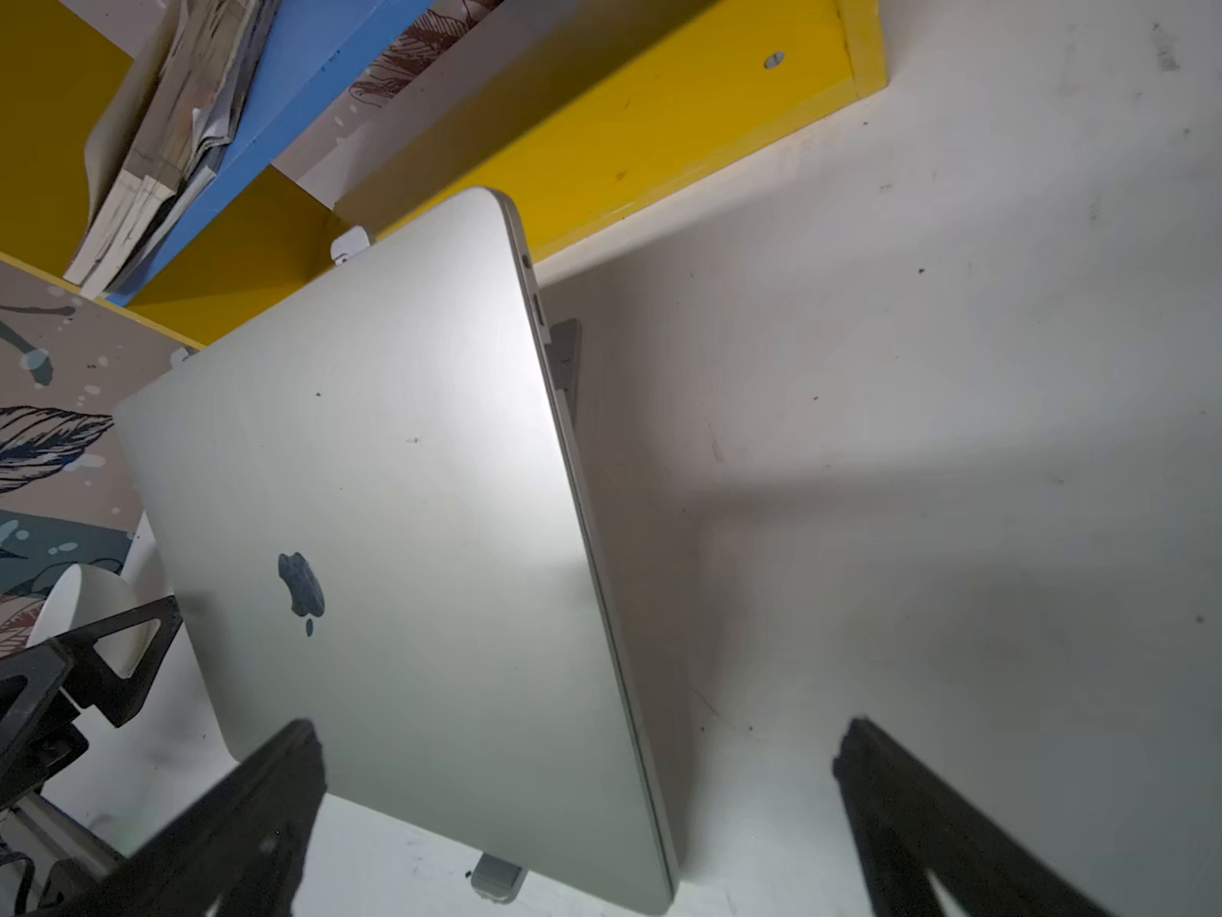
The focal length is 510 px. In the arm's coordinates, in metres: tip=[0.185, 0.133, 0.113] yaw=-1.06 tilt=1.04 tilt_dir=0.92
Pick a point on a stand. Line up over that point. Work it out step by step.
Stand: pixel (499, 877)
Going straight down, the gripper lands at: (760, 734)
Offset right in the picture ≈ -0.104 m
Offset up in the picture ≈ -0.048 m
Picture right, in the arm's axes = (cos(yaw), sin(yaw)) = (cos(-1.06), sin(-1.06)) = (0.489, -0.872)
Picture up, in the arm's axes = (-sin(yaw), cos(yaw)) = (0.872, 0.489)
Move = offset right × picture right + offset up × picture up = -0.104 × (0.489, -0.872) + (-0.048) × (0.872, 0.489) = (-0.093, 0.067) m
Goal = tip + move = (0.185, 0.133) + (-0.093, 0.067) = (0.092, 0.200) m
Distance to move = √((-0.093)² + 0.067²) = 0.115 m
Lined up already (within 0.02 m)? 0.115 ≥ 0.02, so no
